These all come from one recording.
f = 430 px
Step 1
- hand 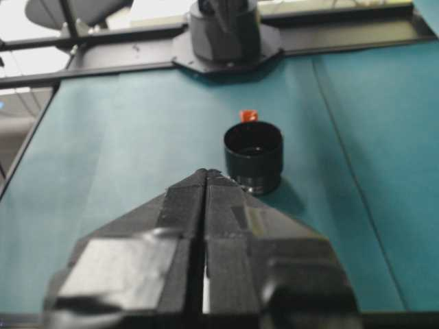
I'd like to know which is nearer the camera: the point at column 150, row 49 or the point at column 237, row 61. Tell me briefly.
The nearer one is the point at column 237, row 61.
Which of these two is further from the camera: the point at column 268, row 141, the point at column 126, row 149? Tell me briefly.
the point at column 126, row 149
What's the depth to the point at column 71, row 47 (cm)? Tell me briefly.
About 97.1cm.
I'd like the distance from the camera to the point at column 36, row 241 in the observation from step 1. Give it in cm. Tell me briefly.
Looks like 50.1cm.
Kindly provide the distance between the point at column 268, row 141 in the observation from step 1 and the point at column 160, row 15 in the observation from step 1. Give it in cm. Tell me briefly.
roughly 76.1cm
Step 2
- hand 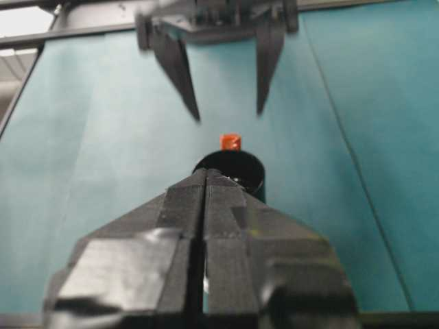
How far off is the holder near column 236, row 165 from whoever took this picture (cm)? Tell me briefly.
Its depth is about 44.7cm.
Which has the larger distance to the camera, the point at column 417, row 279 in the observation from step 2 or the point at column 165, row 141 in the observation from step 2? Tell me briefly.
The more distant is the point at column 165, row 141 in the observation from step 2.
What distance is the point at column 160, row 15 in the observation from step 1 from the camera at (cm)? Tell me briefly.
Depth: 114.8cm.
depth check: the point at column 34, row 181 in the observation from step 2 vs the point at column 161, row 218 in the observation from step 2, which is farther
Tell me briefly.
I'd go with the point at column 34, row 181 in the observation from step 2.
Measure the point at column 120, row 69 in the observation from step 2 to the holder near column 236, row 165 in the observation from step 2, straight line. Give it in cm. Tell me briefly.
Straight line: 36.0cm.
